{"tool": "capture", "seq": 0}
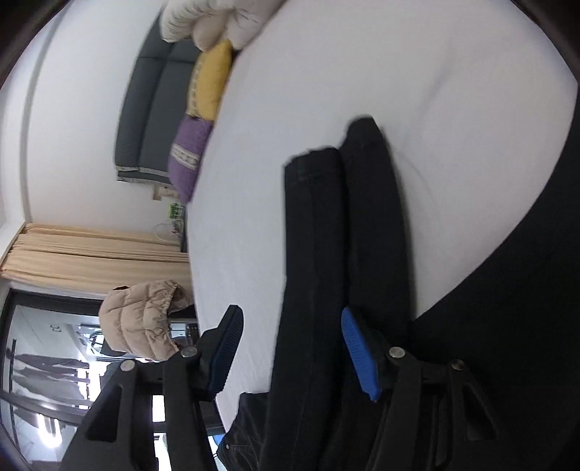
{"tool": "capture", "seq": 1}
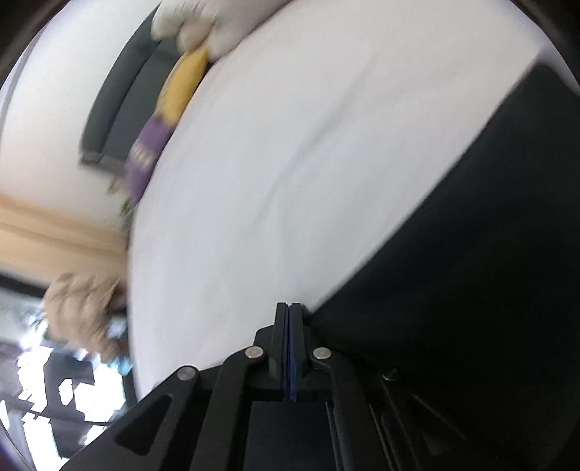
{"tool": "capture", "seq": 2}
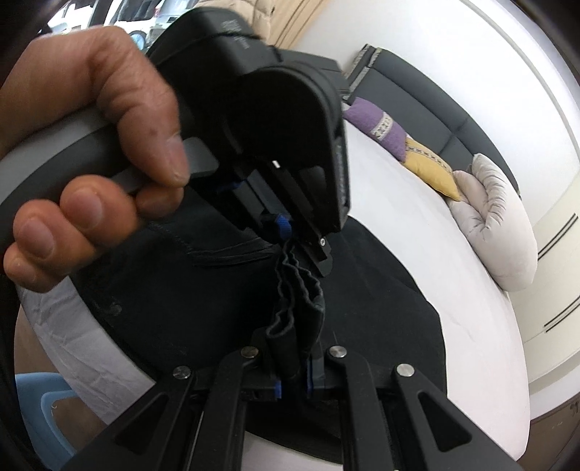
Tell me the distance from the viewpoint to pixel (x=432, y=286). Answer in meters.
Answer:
0.369 m
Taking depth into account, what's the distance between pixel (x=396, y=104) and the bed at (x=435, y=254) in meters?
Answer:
1.727 m
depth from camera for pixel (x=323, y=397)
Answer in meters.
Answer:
0.068 m
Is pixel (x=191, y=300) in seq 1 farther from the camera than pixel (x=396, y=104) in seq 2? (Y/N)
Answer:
N
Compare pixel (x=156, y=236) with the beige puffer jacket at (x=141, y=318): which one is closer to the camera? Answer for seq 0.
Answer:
the beige puffer jacket at (x=141, y=318)
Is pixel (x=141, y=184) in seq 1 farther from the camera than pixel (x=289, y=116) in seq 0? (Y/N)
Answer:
Y
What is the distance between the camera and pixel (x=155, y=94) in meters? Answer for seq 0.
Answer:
1.153 m
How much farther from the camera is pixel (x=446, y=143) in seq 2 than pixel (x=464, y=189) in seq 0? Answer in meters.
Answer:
1.429 m
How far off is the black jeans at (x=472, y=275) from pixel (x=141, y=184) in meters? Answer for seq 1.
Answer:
1.226 m
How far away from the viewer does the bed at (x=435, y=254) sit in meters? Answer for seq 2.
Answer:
0.477 m
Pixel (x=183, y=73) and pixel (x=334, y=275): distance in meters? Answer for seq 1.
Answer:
1.210 m
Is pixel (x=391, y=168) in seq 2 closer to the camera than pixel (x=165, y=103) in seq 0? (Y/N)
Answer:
Y
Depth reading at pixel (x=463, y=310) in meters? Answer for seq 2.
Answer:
0.406 m
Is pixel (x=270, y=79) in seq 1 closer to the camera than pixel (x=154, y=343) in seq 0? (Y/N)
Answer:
Y
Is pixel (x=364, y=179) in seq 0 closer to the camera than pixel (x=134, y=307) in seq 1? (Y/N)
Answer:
Y
